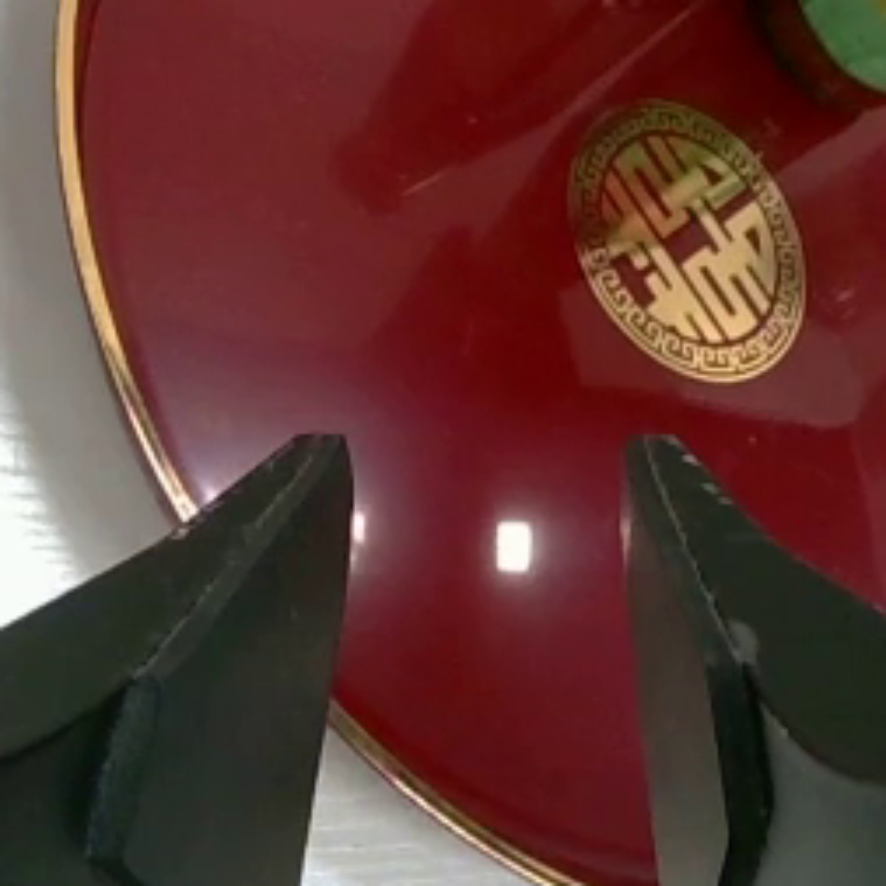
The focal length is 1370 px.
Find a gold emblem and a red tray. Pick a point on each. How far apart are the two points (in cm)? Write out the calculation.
Gold emblem: pixel (684, 232), depth ~ 31.8 cm
Red tray: pixel (453, 187), depth ~ 28.6 cm
Gap in the image plane ~ 5.3 cm
Depth gap = 31.8 - 28.6 = 3.2 cm
Total distance = sqrt(gap in the image plane**2 + depth gap**2) = sqrt(5.3**2 + 3.2**2) = 6.2 cm
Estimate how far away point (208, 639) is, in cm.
9.0
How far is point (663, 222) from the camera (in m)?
0.316
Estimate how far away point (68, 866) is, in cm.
6.3
